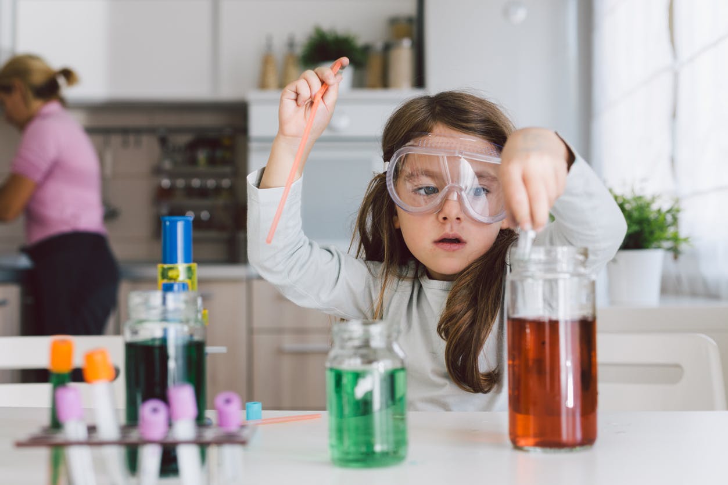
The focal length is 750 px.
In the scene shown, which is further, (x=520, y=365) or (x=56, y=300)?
(x=56, y=300)

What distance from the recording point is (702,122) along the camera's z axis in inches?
82.4

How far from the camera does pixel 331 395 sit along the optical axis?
570 mm

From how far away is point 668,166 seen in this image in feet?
7.76

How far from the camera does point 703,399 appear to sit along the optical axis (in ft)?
3.74

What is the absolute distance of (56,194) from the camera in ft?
8.50

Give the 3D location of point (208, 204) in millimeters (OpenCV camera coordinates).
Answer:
(-738, -179, 3541)

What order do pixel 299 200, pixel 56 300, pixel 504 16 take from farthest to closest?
1. pixel 504 16
2. pixel 56 300
3. pixel 299 200

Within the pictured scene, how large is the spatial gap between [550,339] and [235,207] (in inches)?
120

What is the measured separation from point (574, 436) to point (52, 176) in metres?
2.39

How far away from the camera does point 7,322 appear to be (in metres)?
2.66

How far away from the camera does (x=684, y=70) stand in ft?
7.30

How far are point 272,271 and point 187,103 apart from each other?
255 cm

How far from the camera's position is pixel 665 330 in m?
1.79

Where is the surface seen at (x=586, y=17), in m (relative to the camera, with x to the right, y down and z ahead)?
(0.93, -0.94, 3.13)

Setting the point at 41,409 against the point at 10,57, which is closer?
the point at 41,409

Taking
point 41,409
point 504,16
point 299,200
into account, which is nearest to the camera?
point 41,409

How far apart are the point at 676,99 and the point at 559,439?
198 cm

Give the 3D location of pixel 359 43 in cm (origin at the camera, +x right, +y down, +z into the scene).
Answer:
(-2, -88, 332)

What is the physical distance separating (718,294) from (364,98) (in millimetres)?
1621

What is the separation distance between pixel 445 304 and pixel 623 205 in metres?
1.01

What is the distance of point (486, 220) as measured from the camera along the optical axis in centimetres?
101

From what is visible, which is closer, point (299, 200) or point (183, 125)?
point (299, 200)
